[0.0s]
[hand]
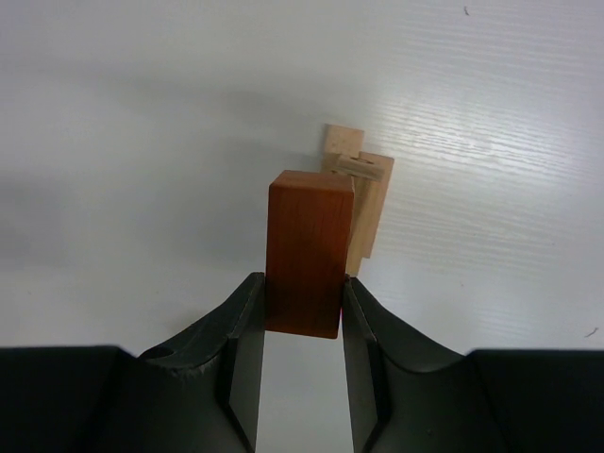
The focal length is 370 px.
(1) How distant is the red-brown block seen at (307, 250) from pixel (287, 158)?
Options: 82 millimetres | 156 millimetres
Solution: 156 millimetres
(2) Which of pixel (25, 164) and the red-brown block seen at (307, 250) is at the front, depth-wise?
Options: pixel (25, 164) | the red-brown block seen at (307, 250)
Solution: the red-brown block seen at (307, 250)
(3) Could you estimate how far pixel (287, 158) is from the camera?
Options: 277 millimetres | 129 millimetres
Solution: 277 millimetres
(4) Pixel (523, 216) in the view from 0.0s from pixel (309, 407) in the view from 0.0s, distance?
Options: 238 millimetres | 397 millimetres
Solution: 238 millimetres
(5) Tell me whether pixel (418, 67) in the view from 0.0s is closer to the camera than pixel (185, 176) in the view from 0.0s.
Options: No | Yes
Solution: Yes
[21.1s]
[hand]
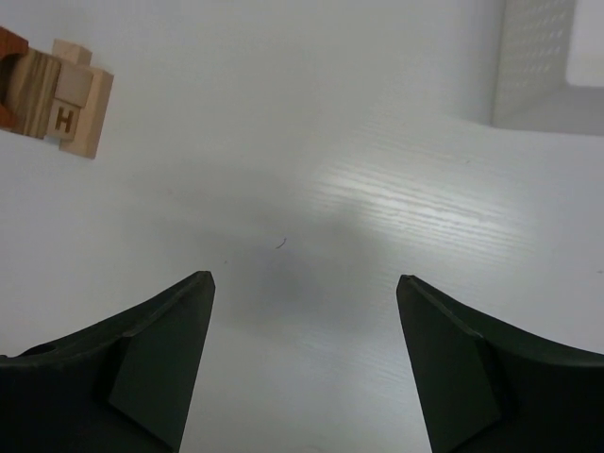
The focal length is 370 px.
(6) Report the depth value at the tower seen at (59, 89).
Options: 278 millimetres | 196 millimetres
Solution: 278 millimetres
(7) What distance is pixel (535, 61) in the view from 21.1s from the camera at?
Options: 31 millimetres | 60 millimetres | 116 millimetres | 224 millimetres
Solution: 224 millimetres
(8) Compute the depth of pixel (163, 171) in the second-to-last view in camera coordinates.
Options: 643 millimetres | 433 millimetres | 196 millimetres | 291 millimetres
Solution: 291 millimetres
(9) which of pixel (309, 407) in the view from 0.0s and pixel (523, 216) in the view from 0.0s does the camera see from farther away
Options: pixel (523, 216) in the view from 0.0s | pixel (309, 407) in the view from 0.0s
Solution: pixel (309, 407) in the view from 0.0s
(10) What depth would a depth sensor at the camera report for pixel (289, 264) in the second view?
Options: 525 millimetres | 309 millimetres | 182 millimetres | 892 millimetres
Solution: 309 millimetres
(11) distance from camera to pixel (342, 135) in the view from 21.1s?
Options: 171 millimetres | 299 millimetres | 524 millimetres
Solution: 299 millimetres
